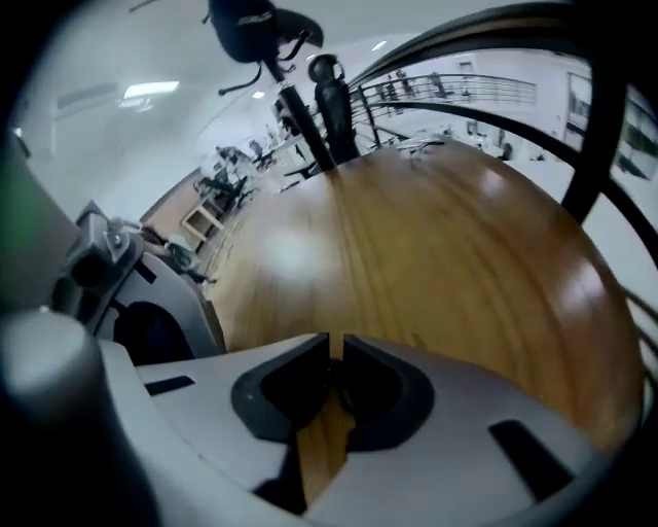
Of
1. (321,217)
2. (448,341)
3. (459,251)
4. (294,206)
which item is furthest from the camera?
(294,206)

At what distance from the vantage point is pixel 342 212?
260 millimetres

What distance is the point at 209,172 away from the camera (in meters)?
3.410

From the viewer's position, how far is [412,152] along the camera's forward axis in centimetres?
29.2

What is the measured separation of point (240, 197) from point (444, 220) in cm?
430.1

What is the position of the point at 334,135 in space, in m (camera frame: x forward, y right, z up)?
(0.793, 0.000, 0.733)

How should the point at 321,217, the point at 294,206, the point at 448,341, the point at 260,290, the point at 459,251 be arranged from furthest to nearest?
the point at 294,206 > the point at 321,217 > the point at 260,290 > the point at 459,251 > the point at 448,341

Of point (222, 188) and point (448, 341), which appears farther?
point (222, 188)

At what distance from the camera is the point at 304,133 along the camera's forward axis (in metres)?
0.356

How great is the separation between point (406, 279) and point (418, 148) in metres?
0.326

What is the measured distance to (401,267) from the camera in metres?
0.162

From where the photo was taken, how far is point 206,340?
0.233 feet

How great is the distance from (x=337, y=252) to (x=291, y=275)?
0.250ft

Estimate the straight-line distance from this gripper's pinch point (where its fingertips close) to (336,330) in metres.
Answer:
0.051

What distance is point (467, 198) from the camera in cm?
17.1

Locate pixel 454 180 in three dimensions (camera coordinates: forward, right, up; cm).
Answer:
(19.7, 19.4, 12.3)

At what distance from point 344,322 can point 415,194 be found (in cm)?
21.1

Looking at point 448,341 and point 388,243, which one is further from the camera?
point 388,243

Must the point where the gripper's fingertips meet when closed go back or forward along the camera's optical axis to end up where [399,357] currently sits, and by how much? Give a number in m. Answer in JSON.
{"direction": "back", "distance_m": 0.037}

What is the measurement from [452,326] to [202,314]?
0.188 m

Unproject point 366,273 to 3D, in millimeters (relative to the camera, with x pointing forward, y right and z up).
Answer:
(176, 37, -19)

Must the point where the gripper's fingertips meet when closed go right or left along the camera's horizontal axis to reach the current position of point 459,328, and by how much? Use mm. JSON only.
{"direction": "right", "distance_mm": 115}

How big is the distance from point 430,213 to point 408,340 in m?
0.160

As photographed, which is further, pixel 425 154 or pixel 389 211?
pixel 425 154

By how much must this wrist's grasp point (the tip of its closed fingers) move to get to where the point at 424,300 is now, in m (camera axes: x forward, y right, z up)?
(0.027, 0.092, 0.012)

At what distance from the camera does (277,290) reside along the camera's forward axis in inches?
8.48

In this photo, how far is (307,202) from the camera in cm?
33.8
